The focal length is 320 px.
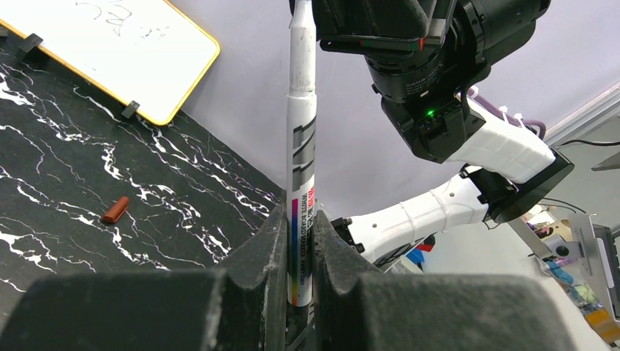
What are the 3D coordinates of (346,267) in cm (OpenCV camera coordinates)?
(1.1, 2.3, 8.2)

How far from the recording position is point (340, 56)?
0.604 meters

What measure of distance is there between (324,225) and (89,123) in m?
0.473

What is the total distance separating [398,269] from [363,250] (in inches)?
18.95

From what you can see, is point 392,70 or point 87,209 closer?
point 392,70

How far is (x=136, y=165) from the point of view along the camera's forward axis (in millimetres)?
466

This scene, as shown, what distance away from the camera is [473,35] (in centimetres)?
21.6

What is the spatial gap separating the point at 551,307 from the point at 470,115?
281mm

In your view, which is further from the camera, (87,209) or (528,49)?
(528,49)

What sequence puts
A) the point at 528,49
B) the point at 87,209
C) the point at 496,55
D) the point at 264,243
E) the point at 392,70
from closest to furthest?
the point at 264,243, the point at 392,70, the point at 496,55, the point at 87,209, the point at 528,49

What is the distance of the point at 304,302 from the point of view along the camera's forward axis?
0.121m

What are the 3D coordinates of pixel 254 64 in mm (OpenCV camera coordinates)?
(-100, -226, 626)

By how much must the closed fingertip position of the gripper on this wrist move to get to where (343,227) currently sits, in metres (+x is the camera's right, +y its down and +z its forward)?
(0.058, 0.052, 0.307)

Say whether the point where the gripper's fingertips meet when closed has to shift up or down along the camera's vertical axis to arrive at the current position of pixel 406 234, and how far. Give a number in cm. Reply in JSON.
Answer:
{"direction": "down", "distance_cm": 6.1}

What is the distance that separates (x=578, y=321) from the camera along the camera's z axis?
1.734 m

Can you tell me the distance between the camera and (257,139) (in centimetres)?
70.3

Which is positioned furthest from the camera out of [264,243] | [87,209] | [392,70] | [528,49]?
[528,49]

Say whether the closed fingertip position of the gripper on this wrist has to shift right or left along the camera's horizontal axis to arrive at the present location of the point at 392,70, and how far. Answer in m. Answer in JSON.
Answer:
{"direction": "right", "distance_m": 0.063}

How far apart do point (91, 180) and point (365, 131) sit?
0.498 meters

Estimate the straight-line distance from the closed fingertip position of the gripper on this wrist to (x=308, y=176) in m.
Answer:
0.044

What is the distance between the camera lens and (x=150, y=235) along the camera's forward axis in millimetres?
410

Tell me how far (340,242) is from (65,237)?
357 mm

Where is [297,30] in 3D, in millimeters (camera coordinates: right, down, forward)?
(-2, -44, 93)

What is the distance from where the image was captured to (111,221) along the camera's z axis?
1.242ft

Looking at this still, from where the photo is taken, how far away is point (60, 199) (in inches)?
14.07

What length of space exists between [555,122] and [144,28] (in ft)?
2.558

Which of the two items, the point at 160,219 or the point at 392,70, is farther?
the point at 160,219
